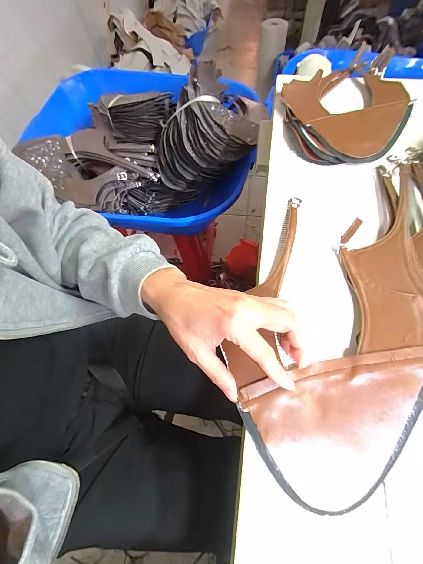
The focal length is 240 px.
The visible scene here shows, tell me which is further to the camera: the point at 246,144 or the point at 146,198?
the point at 146,198

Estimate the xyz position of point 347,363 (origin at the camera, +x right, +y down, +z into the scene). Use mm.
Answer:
(122, 73, 208)

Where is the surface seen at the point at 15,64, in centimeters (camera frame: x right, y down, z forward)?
(-69.6, -77.0, 86.5)

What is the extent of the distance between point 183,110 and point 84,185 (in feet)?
0.89

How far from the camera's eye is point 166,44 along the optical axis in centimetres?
122.6

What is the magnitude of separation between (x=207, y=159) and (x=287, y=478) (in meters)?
0.55

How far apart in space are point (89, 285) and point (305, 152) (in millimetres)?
327

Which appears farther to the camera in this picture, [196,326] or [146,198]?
[146,198]

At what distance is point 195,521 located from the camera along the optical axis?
0.845 ft

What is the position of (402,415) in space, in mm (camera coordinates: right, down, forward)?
(150, 105, 182)

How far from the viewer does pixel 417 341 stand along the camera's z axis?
0.19 m

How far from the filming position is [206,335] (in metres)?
0.20

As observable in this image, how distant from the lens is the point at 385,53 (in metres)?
0.36

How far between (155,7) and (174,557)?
113.79 inches

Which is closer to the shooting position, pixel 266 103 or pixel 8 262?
pixel 8 262

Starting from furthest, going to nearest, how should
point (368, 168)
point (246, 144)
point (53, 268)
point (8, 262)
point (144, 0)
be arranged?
point (144, 0) → point (246, 144) → point (368, 168) → point (53, 268) → point (8, 262)

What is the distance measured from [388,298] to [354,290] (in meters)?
0.03

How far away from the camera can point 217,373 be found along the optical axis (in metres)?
0.21

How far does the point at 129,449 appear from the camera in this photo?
30.9cm

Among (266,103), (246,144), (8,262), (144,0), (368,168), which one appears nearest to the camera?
(8,262)

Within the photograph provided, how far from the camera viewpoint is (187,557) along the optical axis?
0.71 metres

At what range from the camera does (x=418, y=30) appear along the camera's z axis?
120.4 centimetres

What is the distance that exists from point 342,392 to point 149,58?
1.71m
